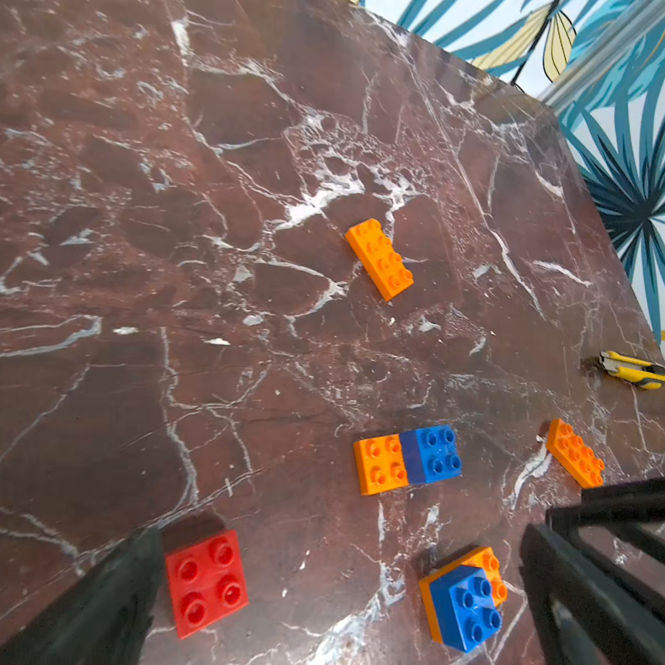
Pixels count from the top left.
For the red brick at <207, 580>, what's the left/right correction for the gripper (millimeters)? Roughly is fine. Reply in plain English.
=> Just about 60 millimeters to the left.
How much reach is still needed along the approach axis to get level with the red brick at <207, 580> (millimeters)? Roughly is fine. Reply in plain English.
=> 42 millimeters more.
